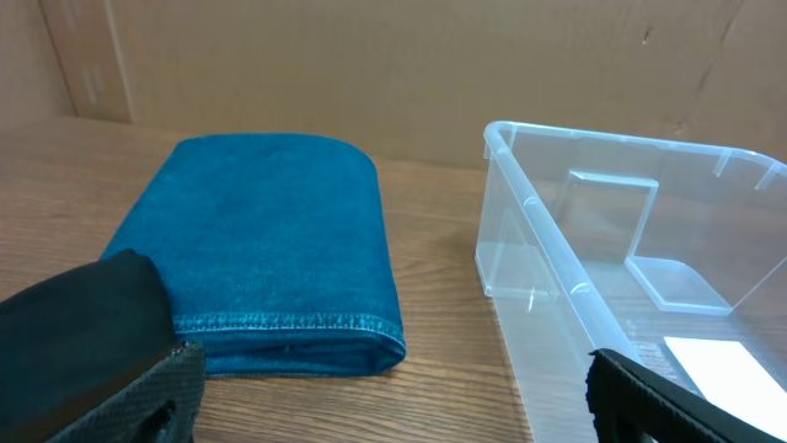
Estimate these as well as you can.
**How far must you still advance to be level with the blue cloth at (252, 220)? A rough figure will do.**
222 mm

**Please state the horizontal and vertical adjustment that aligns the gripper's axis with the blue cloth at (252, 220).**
117 mm to the left; 70 mm down

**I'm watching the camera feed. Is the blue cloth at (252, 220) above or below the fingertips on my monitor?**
above

